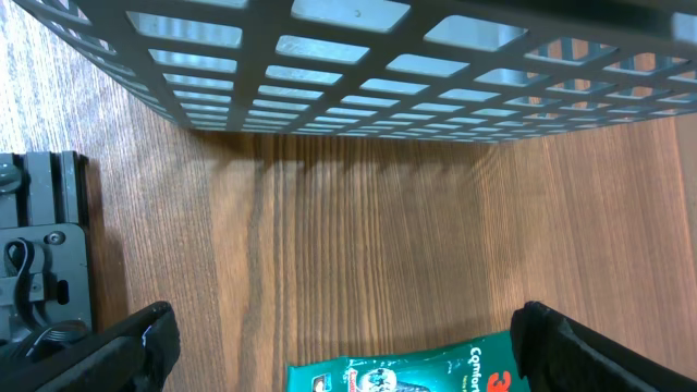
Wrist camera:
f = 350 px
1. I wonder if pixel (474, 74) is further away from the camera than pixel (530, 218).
no
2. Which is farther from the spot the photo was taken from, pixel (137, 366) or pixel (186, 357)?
pixel (186, 357)
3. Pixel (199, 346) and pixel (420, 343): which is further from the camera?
pixel (420, 343)
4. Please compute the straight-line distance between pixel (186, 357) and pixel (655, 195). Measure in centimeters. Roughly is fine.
62 centimetres
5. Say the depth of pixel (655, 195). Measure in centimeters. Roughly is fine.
50 centimetres
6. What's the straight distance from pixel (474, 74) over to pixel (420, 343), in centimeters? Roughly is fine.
29 centimetres
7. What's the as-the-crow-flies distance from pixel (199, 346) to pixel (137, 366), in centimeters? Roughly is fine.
23 centimetres
